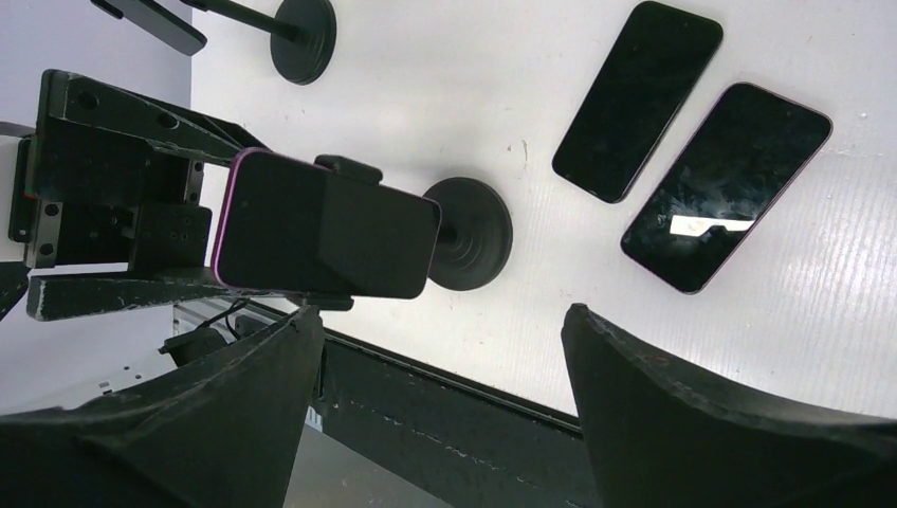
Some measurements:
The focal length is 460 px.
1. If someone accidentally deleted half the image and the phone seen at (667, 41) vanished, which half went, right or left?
right
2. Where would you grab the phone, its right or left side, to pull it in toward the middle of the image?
left
